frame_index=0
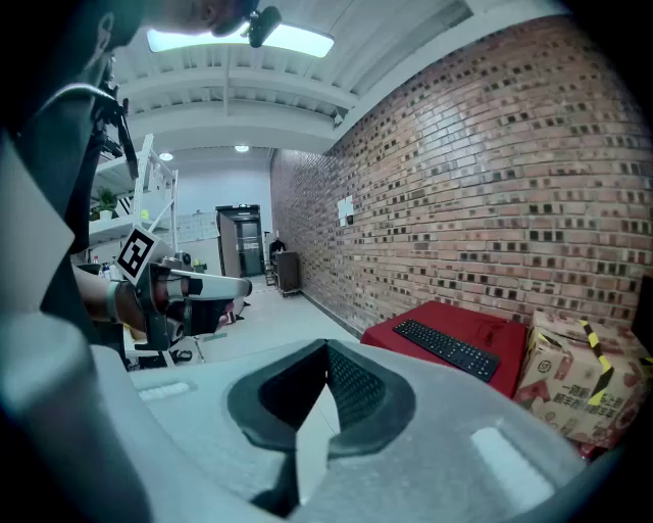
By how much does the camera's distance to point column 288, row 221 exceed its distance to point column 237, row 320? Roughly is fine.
1.7 m
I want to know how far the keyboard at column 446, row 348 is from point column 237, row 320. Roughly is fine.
2.8 m
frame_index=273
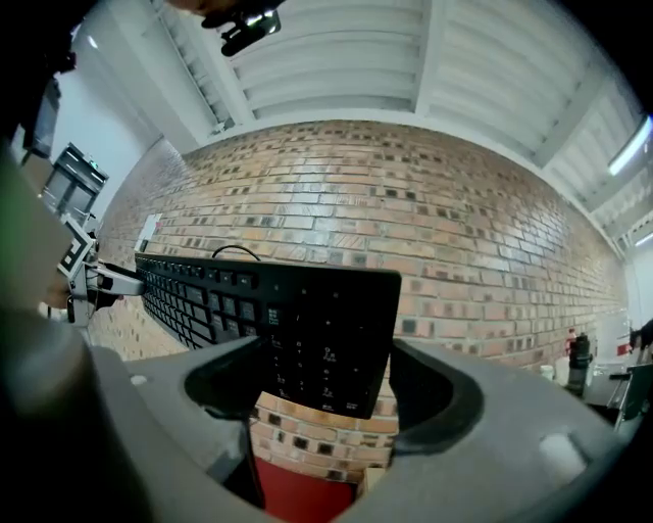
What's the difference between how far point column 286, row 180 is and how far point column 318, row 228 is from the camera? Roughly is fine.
0.1 m
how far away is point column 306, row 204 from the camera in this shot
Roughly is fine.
0.6 m
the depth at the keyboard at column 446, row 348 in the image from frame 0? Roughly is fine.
0.4 m
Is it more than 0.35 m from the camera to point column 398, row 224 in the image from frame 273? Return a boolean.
true
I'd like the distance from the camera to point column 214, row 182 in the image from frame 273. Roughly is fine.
0.7 m
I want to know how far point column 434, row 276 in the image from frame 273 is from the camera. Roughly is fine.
0.4 m
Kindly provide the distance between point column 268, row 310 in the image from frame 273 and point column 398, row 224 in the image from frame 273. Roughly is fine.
0.5 m
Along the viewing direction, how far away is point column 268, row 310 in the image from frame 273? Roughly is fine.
0.1 m
